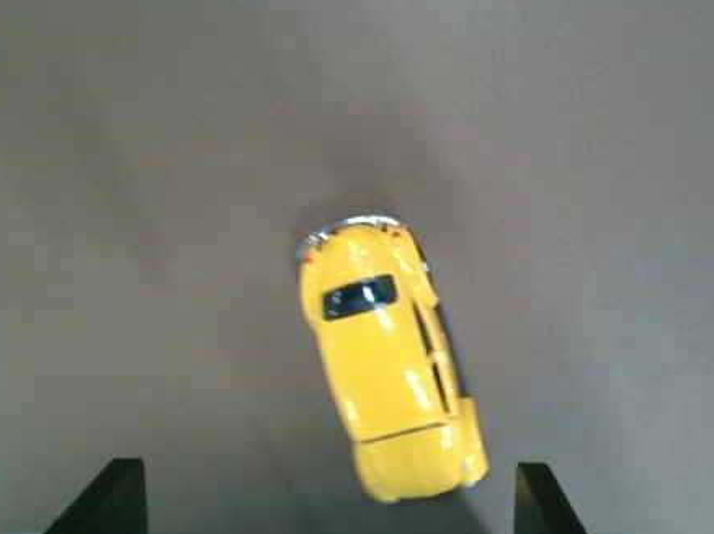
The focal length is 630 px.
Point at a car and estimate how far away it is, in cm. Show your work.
Position in the image: (388, 363)
Edges: (343, 222), (435, 495)
Span in the image = sqrt((435 - 343)**2 + (495 - 222)**2) = 288 px
Actual span ~ 10.1 cm
Distance = focal length * actual span / span in the image = 630 * 10.1 / 288 = 22.1 cm
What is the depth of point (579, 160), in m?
0.226
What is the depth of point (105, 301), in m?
0.254
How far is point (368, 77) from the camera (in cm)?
22.7
